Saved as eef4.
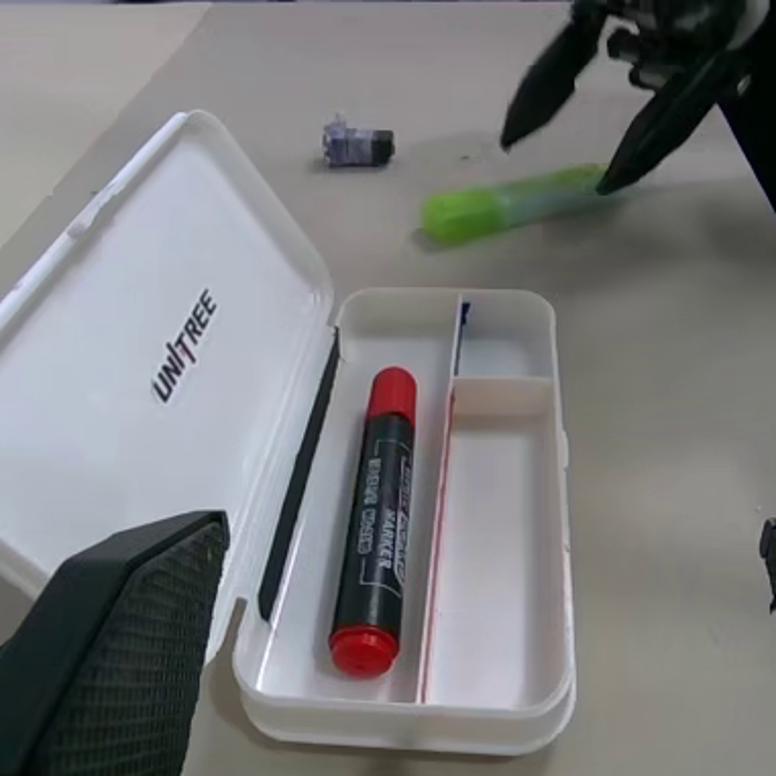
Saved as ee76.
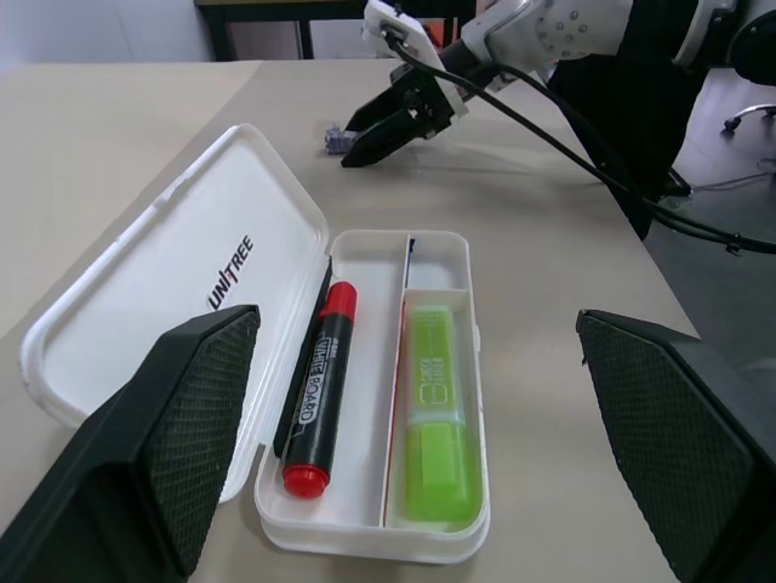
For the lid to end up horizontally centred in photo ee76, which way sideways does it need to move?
right
